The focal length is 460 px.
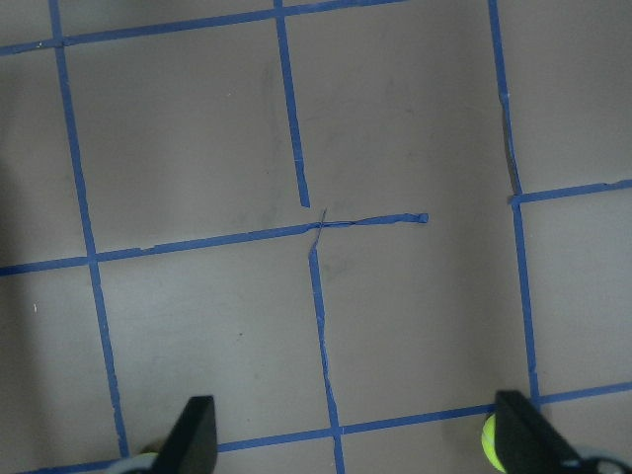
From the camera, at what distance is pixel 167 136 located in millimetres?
506

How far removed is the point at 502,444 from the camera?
13.9cm

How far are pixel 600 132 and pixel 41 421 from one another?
28.31 inches

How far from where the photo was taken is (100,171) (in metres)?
0.506

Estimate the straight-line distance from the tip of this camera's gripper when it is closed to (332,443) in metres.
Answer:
0.418

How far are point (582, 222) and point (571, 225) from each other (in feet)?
0.043

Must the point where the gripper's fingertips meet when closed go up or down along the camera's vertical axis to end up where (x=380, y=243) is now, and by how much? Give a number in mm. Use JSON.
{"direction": "up", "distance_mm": 52}

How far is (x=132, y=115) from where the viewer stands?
1.652ft

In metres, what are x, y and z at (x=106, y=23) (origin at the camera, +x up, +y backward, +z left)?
(0.234, -0.496, 0.229)

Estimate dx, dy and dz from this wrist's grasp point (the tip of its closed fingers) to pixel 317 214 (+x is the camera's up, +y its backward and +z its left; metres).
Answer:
(0.085, -0.357, 0.012)

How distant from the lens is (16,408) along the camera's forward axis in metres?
0.520

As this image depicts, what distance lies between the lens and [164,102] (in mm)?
504

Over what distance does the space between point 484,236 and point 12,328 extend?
1.787 ft

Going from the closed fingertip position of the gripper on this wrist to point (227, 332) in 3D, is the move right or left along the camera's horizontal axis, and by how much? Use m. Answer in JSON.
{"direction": "left", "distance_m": 0.114}

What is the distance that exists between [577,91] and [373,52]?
0.235 metres

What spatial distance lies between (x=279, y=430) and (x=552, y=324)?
1.119ft

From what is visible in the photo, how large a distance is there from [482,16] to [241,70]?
27.4 centimetres

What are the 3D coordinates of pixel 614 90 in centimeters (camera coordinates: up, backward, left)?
(16.9, -51.8, -33.8)

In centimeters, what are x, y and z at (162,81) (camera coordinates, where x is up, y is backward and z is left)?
(17.2, -50.2, 17.0)

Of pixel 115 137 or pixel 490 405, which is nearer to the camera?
pixel 115 137

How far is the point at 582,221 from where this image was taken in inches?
20.78

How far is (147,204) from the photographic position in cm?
51.0

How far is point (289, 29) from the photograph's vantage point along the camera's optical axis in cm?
50.3
